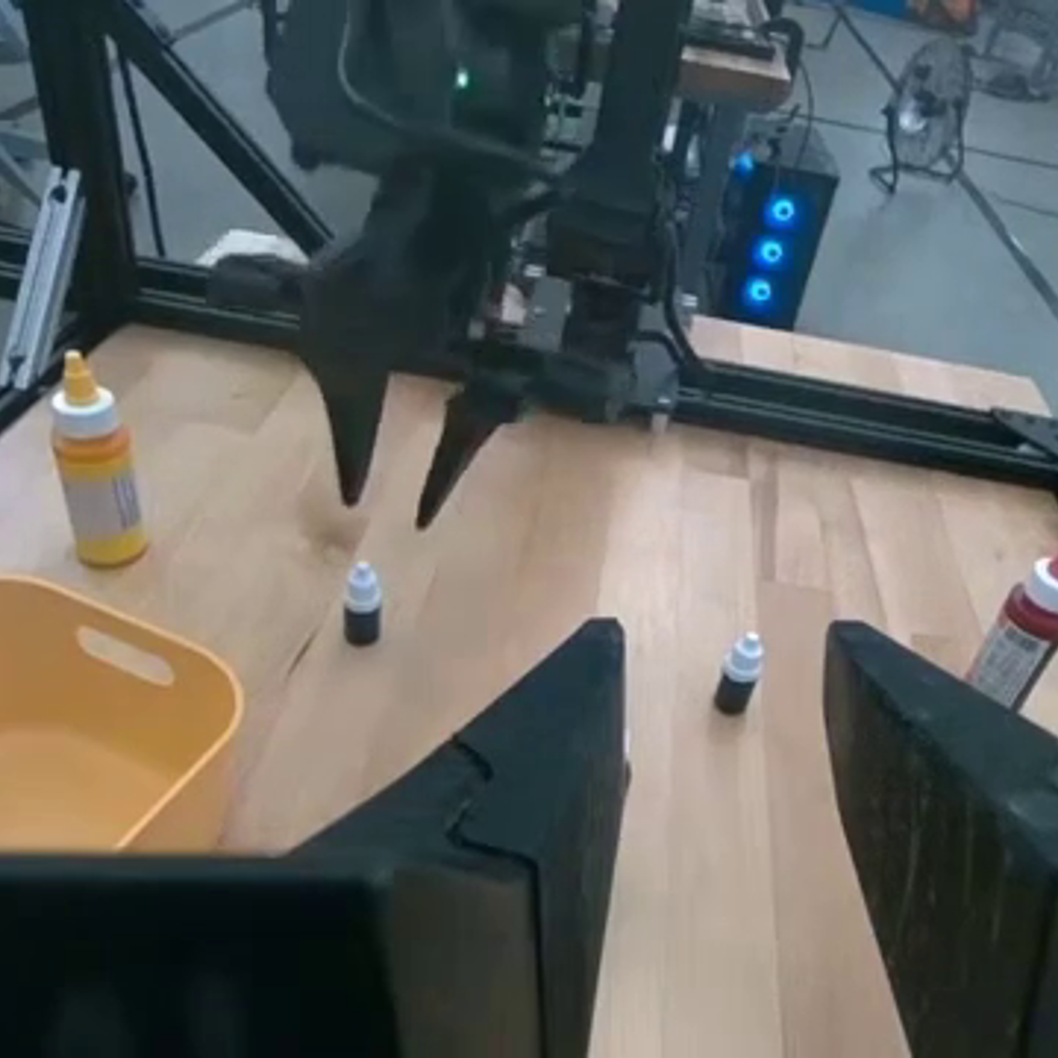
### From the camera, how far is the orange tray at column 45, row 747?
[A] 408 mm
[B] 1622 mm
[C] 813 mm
[A] 408 mm

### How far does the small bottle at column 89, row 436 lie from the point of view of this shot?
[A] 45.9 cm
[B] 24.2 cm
[A] 45.9 cm

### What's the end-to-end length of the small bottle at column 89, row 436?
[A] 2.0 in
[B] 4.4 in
[B] 4.4 in

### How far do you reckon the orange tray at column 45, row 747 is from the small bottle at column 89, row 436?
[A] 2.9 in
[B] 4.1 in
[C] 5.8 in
[C] 5.8 in

